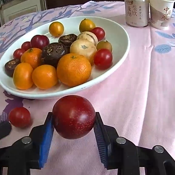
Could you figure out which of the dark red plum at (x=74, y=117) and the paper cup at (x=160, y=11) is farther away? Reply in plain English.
When the dark red plum at (x=74, y=117) and the paper cup at (x=160, y=11) are compared by camera distance, the farther is the paper cup.
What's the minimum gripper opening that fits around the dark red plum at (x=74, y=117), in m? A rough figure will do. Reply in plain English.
The physical width of the dark red plum at (x=74, y=117) comes out to 0.04 meters.
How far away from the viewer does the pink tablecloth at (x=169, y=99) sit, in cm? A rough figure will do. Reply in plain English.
Relative to the camera, the pink tablecloth at (x=169, y=99) sits at a depth of 14 centimeters.
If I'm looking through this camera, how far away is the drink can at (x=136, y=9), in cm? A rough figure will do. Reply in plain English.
The drink can at (x=136, y=9) is at a depth of 25 centimeters.
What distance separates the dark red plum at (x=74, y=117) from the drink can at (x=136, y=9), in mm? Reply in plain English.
A straight line from the dark red plum at (x=74, y=117) to the drink can at (x=136, y=9) would be 292 millimeters long.
